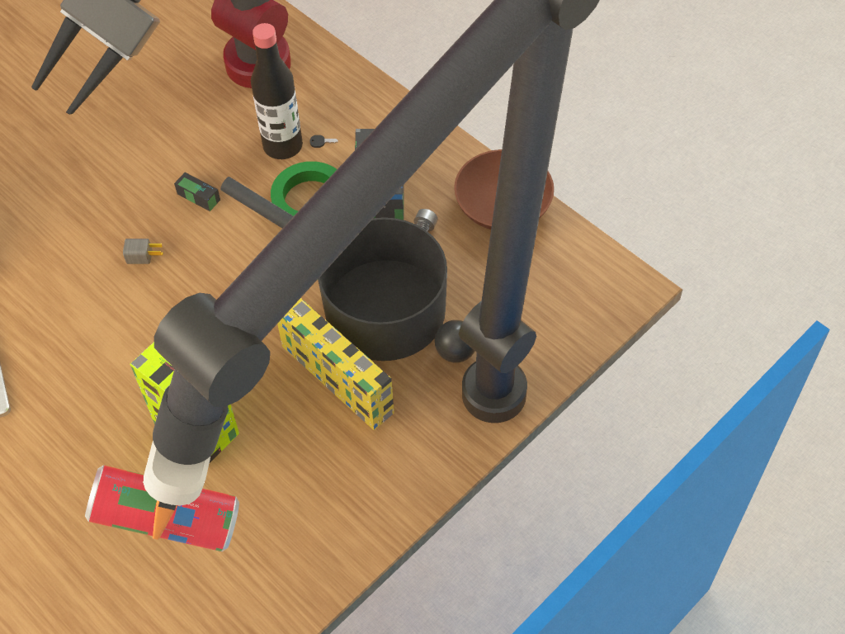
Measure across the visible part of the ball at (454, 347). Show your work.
True size ≈ 5.4 cm
Edges: (444, 323), (460, 361)
Size in pixels = √((460 − 444)² + (361 − 323)²) = 41 px
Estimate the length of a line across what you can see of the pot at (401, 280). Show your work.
True size ≈ 17.8 cm
Edges: (348, 339), (437, 241)
Size in pixels = √((437 − 348)² + (339 − 241)²) = 132 px
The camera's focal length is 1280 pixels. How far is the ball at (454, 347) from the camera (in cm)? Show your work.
Distance = focal length × true size ÷ size in pixels = 1280 × 5.4 ÷ 41 = 168.6 cm
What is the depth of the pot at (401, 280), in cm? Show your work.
Distance = focal length × true size ÷ size in pixels = 1280 × 17.8 ÷ 132 = 172.6 cm
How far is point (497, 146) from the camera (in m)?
2.93
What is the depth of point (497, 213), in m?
1.36
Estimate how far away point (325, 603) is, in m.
1.53
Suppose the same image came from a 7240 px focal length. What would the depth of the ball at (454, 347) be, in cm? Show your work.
Distance = focal length × true size ÷ size in pixels = 7240 × 5.4 ÷ 41 = 953.6 cm
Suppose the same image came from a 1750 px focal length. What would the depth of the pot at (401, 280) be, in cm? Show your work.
Distance = focal length × true size ÷ size in pixels = 1750 × 17.8 ÷ 132 = 236.0 cm
